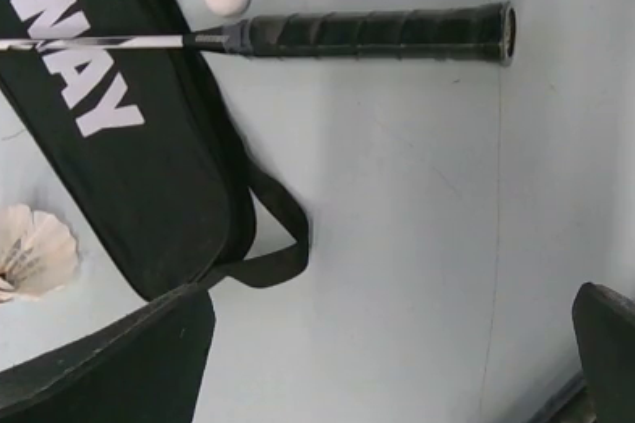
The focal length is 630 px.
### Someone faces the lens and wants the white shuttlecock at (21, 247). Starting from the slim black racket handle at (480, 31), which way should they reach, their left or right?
right

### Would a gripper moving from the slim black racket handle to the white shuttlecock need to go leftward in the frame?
yes

